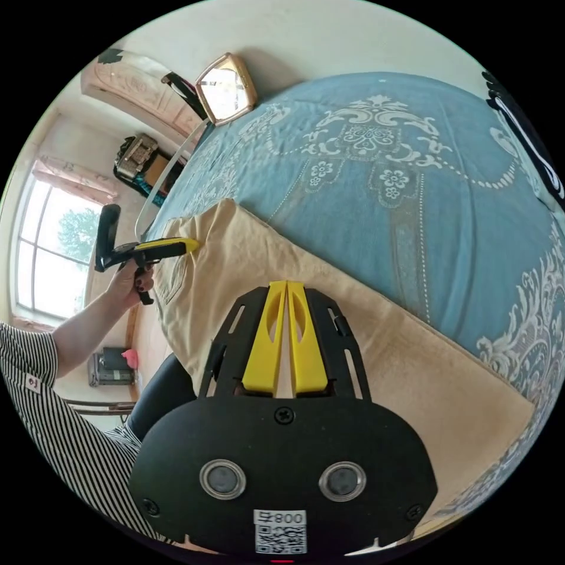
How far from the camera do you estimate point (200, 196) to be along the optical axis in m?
0.51

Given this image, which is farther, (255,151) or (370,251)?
(255,151)

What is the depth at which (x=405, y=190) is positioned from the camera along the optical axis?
0.17m

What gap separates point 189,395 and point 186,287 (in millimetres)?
259

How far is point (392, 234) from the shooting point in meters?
0.17

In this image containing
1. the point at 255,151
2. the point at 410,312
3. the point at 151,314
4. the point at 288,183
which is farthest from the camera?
the point at 151,314

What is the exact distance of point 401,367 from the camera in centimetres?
12.7

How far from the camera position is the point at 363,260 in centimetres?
18.5

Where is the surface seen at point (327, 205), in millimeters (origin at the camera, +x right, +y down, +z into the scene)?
(67, -117, 232)

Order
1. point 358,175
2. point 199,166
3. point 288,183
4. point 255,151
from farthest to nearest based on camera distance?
point 199,166 → point 255,151 → point 288,183 → point 358,175

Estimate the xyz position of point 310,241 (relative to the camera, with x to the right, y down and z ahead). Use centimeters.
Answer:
(3.9, -5.9, 23.3)

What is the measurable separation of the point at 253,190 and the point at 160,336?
7.644 ft

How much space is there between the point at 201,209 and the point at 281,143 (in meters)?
0.31

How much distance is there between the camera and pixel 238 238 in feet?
0.95

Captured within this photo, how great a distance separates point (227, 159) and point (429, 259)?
25.87 inches

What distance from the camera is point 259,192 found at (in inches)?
12.91

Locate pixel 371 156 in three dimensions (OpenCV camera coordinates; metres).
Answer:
(0.148, -0.215, 0.209)

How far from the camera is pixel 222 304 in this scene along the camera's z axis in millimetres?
275

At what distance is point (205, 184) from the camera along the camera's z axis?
0.52 metres

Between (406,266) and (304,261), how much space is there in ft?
0.41

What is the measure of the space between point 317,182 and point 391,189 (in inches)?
4.82

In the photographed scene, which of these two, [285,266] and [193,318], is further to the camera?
[193,318]
